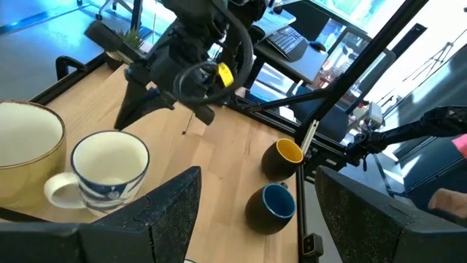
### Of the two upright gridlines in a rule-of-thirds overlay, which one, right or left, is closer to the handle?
left

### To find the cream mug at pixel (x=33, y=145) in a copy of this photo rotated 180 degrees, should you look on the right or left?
right

